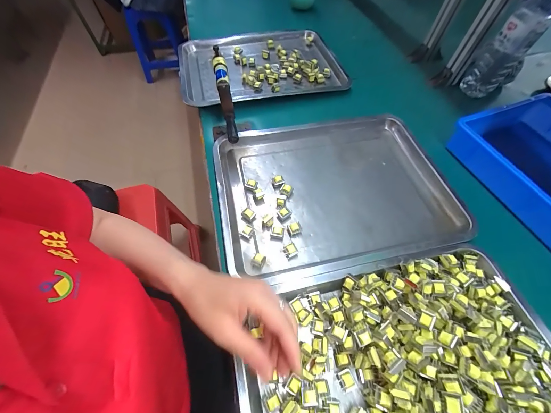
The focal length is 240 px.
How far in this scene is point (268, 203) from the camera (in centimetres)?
41.4

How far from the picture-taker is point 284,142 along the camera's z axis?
18.48 inches

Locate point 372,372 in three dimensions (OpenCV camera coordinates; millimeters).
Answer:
(113, 194, 277)

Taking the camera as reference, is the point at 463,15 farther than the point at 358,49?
No

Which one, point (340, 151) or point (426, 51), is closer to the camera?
point (340, 151)

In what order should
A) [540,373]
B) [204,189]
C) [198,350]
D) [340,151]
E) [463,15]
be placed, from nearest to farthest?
[540,373]
[198,350]
[340,151]
[463,15]
[204,189]

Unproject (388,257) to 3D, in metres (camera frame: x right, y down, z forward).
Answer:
(0.164, 0.074, 0.345)

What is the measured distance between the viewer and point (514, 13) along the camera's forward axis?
45.3 centimetres

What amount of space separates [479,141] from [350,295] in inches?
13.72

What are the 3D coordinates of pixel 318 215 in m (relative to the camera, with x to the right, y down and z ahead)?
(0.073, 0.016, 0.407)

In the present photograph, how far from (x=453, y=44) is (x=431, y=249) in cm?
58.8

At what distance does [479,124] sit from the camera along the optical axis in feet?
1.498

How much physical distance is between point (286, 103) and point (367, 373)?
495 millimetres

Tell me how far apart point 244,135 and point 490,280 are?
1.496ft

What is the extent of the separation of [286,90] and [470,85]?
1.438 ft

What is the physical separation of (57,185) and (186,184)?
2145mm

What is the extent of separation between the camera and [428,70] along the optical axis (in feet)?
1.977

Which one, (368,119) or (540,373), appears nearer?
(540,373)

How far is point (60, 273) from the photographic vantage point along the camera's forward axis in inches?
7.39

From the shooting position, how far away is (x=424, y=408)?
241 mm

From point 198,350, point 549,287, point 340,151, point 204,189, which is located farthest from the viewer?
point 204,189

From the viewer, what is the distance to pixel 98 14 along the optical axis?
1.701 meters

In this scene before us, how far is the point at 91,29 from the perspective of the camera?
1698mm
